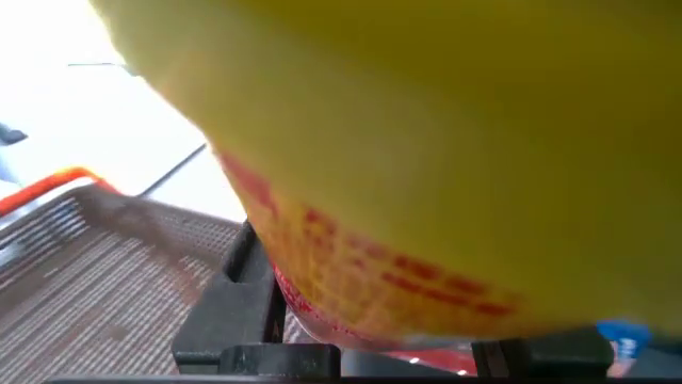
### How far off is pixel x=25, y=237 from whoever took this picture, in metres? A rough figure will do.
Maybe 0.52 metres.

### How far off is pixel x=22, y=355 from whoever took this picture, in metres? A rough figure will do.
About 0.44 metres.

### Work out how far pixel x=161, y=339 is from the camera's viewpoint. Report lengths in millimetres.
It's about 443 millimetres away.

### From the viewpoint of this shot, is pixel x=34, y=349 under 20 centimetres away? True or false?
False

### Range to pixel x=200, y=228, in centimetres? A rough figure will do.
It's about 53 centimetres away.

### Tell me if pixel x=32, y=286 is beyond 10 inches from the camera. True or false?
True

